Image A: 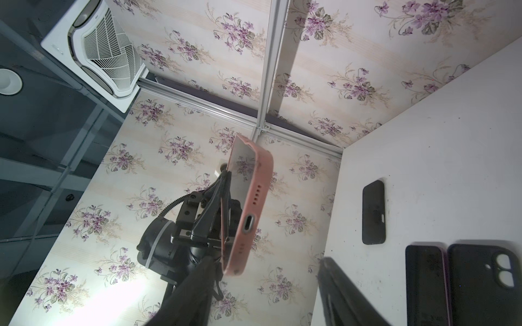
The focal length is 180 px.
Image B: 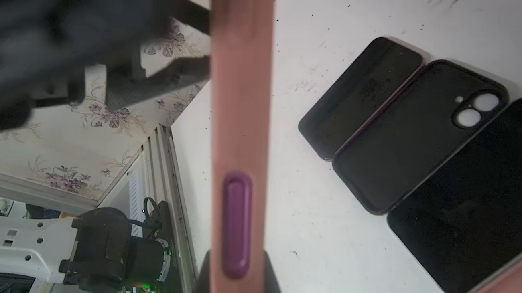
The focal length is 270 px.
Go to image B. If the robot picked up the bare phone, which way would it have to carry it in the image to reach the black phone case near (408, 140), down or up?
down
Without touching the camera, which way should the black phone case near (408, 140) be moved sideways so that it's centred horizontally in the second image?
left
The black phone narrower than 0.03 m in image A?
no
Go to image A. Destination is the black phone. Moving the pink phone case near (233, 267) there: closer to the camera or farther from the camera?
farther
